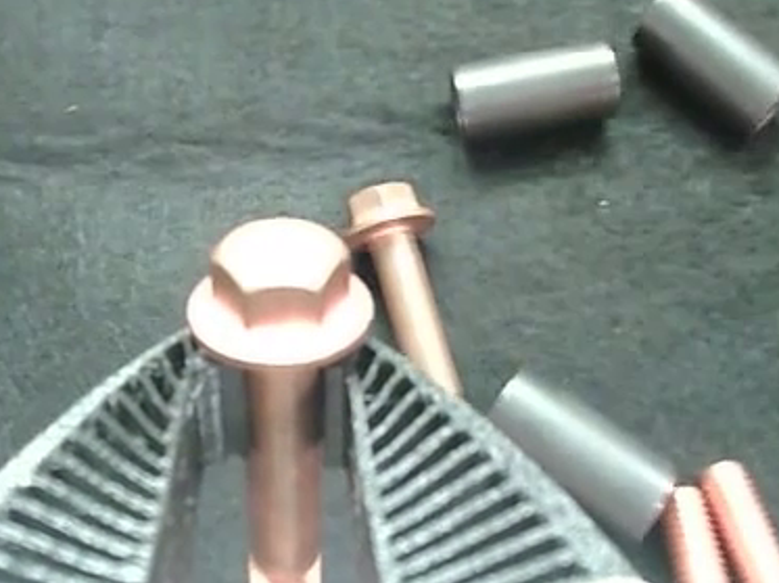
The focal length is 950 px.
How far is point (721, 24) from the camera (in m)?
0.21
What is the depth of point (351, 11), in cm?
23.7
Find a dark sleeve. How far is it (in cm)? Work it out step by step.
Pixel: (585, 450)
Edges: (499, 395), (660, 511)
Span in pixels = √((660 - 499)² + (511 - 395)²) = 198 px
Actual span ≈ 3.5 cm
Depth = focal length · actual span / span in pixels = 950 · 3.5 / 198 = 16.8 cm
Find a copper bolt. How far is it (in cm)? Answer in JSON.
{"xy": [276, 494], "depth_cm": 12.9}
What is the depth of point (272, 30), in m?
0.23
